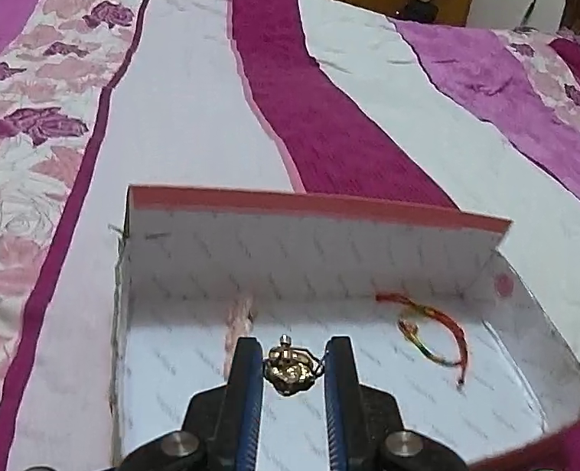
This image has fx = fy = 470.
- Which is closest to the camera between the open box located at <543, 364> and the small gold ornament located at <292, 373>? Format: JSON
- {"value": "small gold ornament"}
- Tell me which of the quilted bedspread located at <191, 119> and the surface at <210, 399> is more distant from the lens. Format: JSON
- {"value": "quilted bedspread located at <191, 119>"}
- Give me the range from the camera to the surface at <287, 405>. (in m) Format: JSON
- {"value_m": 0.255}
